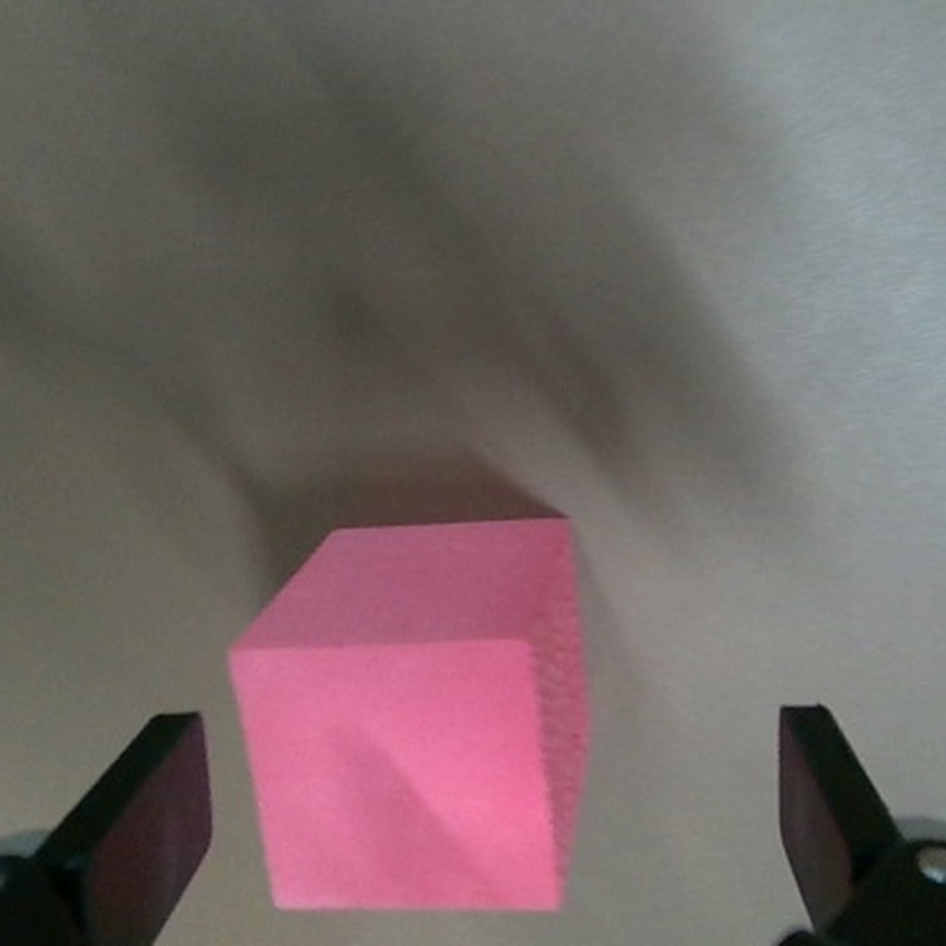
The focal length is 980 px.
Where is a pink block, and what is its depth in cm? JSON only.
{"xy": [411, 683], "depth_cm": 18.4}
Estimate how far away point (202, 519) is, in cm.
24.1
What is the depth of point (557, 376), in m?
0.223
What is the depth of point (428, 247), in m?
0.219
